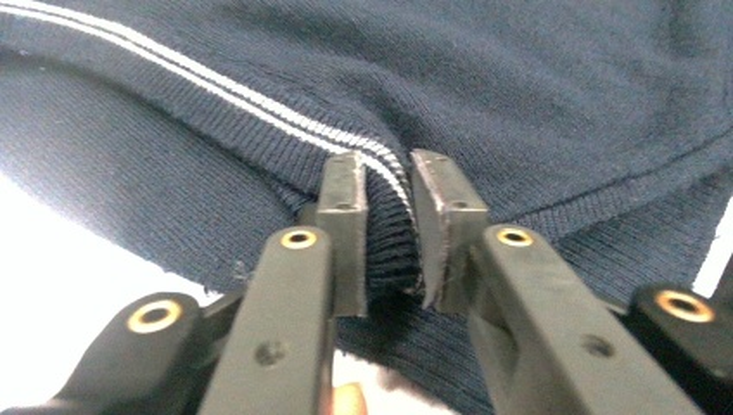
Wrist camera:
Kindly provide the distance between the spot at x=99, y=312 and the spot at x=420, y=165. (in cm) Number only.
10.5
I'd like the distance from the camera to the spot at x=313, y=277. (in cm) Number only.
6.6
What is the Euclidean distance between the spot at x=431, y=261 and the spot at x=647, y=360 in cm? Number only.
4.6
